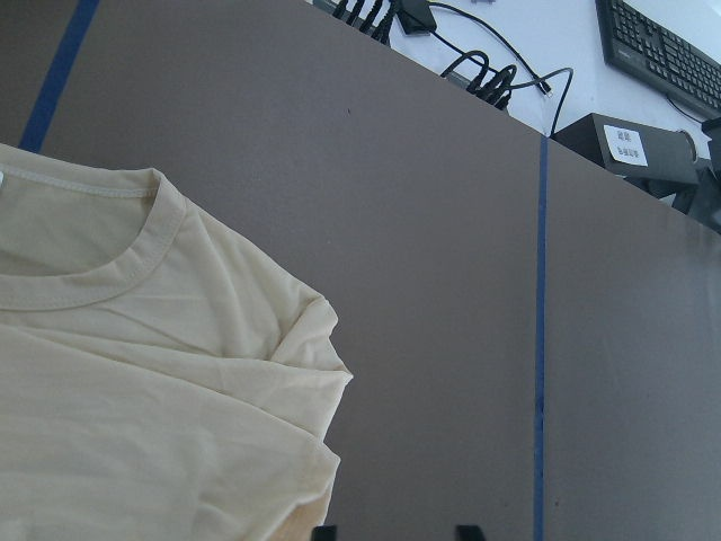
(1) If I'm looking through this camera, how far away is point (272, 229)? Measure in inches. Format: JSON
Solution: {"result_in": 13.9}
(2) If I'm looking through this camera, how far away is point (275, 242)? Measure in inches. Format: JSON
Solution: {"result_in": 13.8}
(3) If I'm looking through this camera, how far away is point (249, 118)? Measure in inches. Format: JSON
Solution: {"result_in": 14.3}
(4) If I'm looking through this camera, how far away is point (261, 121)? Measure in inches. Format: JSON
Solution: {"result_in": 14.5}
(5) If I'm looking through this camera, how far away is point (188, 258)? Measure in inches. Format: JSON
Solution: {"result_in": 12.4}
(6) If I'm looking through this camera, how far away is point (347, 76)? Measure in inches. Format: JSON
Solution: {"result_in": 16.5}
